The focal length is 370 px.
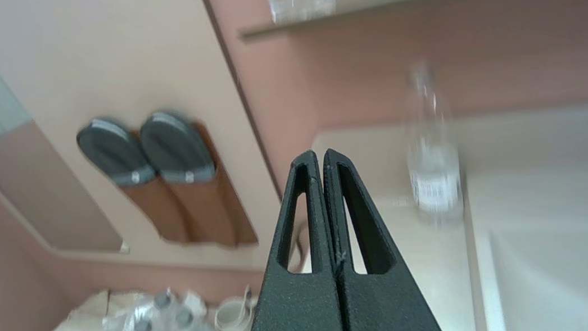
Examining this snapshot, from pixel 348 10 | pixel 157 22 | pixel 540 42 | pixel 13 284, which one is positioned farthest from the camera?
pixel 13 284

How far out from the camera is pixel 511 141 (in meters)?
0.497

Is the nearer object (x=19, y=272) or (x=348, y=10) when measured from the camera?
(x=348, y=10)

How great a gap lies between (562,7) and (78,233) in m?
1.179

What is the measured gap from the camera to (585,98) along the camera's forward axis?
454mm

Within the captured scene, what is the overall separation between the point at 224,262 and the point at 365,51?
2.058 ft

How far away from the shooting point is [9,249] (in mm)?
1234

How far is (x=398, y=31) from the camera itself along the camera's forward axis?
18.43 inches

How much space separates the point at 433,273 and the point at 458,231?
0.087 meters

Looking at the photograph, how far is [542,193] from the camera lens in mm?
461

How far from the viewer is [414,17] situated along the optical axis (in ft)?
1.487

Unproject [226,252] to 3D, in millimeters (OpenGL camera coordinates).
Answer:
(-161, -206, -859)

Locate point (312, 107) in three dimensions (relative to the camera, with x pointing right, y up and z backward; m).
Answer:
(0.027, 0.090, -0.566)

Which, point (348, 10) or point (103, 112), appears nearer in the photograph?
point (348, 10)

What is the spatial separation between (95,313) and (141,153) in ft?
3.511

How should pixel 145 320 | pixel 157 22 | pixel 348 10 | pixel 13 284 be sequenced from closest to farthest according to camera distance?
pixel 348 10 < pixel 157 22 < pixel 145 320 < pixel 13 284

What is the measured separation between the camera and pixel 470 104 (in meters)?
0.500

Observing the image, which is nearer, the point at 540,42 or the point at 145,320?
the point at 540,42

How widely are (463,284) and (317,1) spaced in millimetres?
373

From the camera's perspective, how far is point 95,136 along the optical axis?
665 mm

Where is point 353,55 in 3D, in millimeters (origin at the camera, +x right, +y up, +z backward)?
(80, 149, -502)

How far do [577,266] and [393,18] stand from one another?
1.206 feet

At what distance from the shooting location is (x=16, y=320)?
50.35 inches
